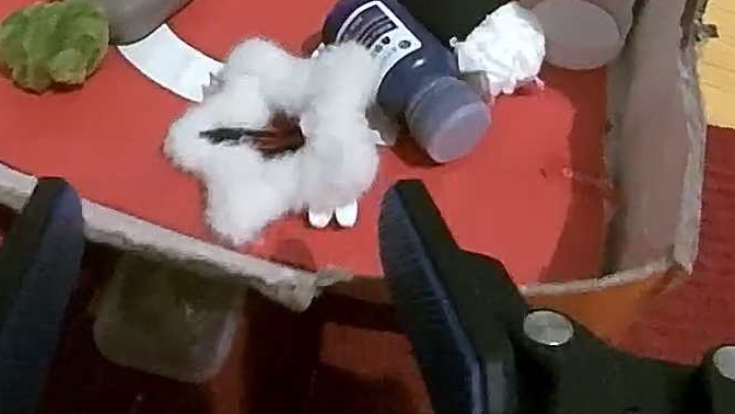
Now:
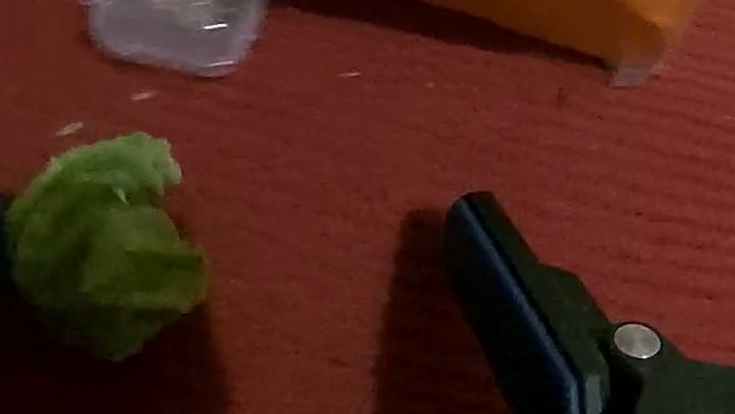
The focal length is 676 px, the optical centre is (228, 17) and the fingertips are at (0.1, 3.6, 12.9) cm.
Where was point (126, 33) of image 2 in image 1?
[120, 347]
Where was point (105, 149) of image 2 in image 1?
out of view
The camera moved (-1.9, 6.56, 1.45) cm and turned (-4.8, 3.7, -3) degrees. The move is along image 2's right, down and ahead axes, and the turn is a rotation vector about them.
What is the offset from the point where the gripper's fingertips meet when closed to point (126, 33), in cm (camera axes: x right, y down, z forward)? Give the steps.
Same point in image 1: (120, 347)
Lens distortion: too large to triangulate
Estimated depth ≈ 14.6 cm
Right of the camera = (x − centre x) × depth ÷ focal length = (126 − 228) × 14.6 ÷ 676 = -2.2 cm
Down from the camera = (y − centre y) × depth ÷ focal length = (33 − 17) × 14.6 ÷ 676 = 0.3 cm
Offset = (right, down, depth) − fingertips = (-2.2, 0.3, 14.6) − (0.1, 3.6, 12.9) = (-2.3, -3.3, 1.7) cm
Between the fingers? no
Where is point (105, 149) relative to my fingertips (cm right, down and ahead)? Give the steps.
Same point in image 1: out of view, so can't triangulate
Estimated depth ≈ 11.6 cm
Right of the camera = (x − centre x) × depth ÷ focal length = (105 − 228) × 11.6 ÷ 676 = -2.1 cm
Down from the camera = (y − centre y) × depth ÷ focal length = (149 − 17) × 11.6 ÷ 676 = 2.3 cm
Offset = (right, down, depth) − fingertips = (-2.1, 2.3, 11.6) − (0.1, 3.6, 12.9) = (-2.2, -1.3, -1.3) cm
Between the fingers? maybe
